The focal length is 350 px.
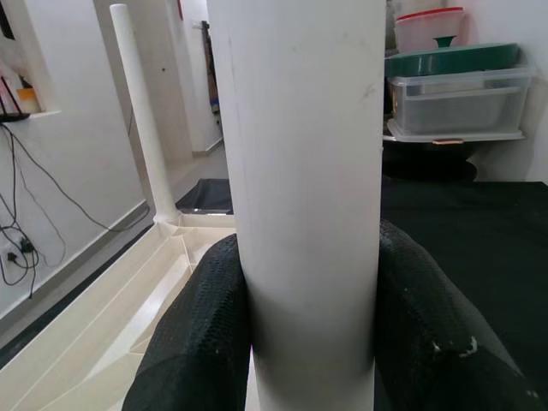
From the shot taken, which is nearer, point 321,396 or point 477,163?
point 321,396

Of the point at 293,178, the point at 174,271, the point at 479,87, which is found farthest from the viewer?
the point at 479,87

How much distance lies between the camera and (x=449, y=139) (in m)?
0.819

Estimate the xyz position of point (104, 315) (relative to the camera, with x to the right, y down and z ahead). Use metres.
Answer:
(-0.219, 0.137, 0.440)

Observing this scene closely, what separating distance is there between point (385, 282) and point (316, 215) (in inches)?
0.86

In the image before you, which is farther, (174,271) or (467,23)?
(467,23)

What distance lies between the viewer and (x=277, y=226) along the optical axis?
65 millimetres

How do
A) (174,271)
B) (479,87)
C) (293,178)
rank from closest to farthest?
(293,178)
(174,271)
(479,87)

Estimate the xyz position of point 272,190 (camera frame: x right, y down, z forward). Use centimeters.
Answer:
(-0.1, -0.3, 6.3)

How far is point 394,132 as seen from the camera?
2.995 feet

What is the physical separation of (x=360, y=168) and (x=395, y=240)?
0.071ft

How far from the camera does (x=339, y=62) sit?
0.058 metres

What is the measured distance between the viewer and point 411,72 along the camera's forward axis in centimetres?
88.4

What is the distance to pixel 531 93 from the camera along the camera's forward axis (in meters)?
0.812

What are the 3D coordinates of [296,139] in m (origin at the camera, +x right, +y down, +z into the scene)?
(0.003, -0.011, 0.060)

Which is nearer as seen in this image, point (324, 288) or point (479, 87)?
point (324, 288)

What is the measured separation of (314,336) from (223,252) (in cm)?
2.6

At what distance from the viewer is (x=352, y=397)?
8.1cm

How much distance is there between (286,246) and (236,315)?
0.016m

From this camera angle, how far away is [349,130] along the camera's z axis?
0.061 m

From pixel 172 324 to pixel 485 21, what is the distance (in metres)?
1.236

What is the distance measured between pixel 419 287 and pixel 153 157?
1.974 ft

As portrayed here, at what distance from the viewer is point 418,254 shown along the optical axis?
0.072 metres
